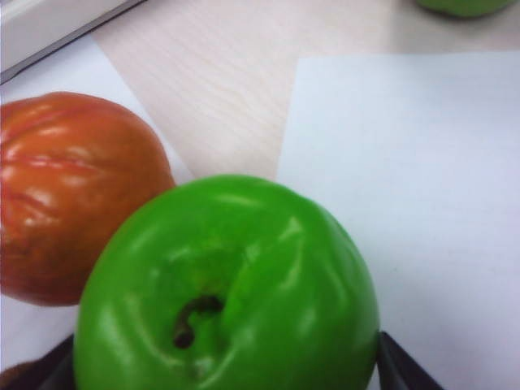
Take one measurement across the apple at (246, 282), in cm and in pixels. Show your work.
True span ≈ 7.1 cm
Opposite edges: (88, 282), (371, 282)
Span in the image = 371 - 88 = 283 px
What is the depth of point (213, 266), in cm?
8.5
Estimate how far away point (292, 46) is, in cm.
20.2
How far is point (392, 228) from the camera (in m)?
0.148
